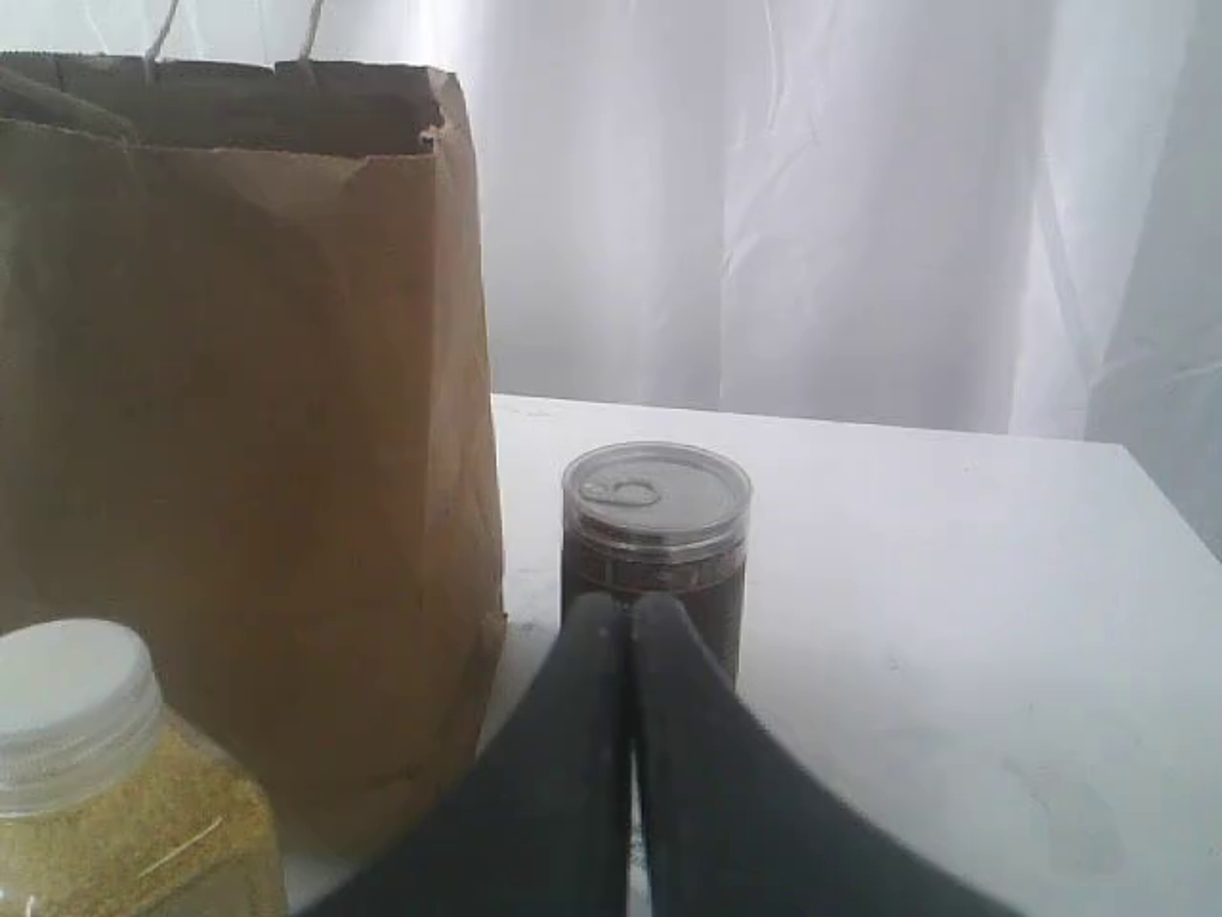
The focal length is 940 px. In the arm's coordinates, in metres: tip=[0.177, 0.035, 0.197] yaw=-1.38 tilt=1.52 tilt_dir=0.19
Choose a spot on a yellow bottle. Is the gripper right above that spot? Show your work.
Yellow bottle: at (105, 784)
Going straight down, the gripper lands: below the picture
Error right in the picture ≈ -0.100 m
Error up in the picture ≈ 0.053 m
Picture right, in the arm's axes = (cos(yaw), sin(yaw)) = (cos(-1.38), sin(-1.38)) = (0.190, -0.982)
Picture up, in the arm's axes = (-sin(yaw), cos(yaw)) = (0.982, 0.190)
Move = error right × picture right + error up × picture up = -0.100 × (0.190, -0.982) + 0.053 × (0.982, 0.190) = (0.033, 0.108) m
New position = tip + move = (0.177, 0.035) + (0.033, 0.108) = (0.210, 0.143) m
Distance to move = √(0.033² + 0.108²) = 0.113 m
Lined up (within 0.02 m)? 0.113 ≥ 0.02, so no
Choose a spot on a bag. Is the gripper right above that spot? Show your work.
Bag: at (231, 423)
Going straight down, the gripper lands: below the picture
Error right in the picture ≈ -0.104 m
Error up in the picture ≈ 0.147 m
Picture right, in the arm's axes = (cos(yaw), sin(yaw)) = (cos(-1.38), sin(-1.38)) = (0.190, -0.982)
Picture up, in the arm's axes = (-sin(yaw), cos(yaw)) = (0.982, 0.190)
Move = error right × picture right + error up × picture up = -0.104 × (0.190, -0.982) + 0.147 × (0.982, 0.190) = (0.125, 0.130) m
New position = tip + move = (0.177, 0.035) + (0.125, 0.130) = (0.302, 0.165) m
Distance to move = √(0.125² + 0.130²) = 0.180 m
Lined up (within 0.02 m)? 0.180 ≥ 0.02, so no
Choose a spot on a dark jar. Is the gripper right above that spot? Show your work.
Dark jar: at (653, 545)
Going straight down, the gripper lands: below the picture
Error right in the picture ≈ 0.022 m
Error up in the picture ≈ 0.199 m
Picture right, in the arm's axes = (cos(yaw), sin(yaw)) = (cos(-1.38), sin(-1.38)) = (0.190, -0.982)
Picture up, in the arm's axes = (-sin(yaw), cos(yaw)) = (0.982, 0.190)
Move = error right × picture right + error up × picture up = 0.022 × (0.190, -0.982) + 0.199 × (0.982, 0.190) = (0.200, 0.016) m
New position = tip + move = (0.177, 0.035) + (0.200, 0.016) = (0.377, 0.051) m
Distance to move = √(0.200² + 0.016²) = 0.201 m
Lined up (within 0.02 m)? 0.201 ≥ 0.02, so no
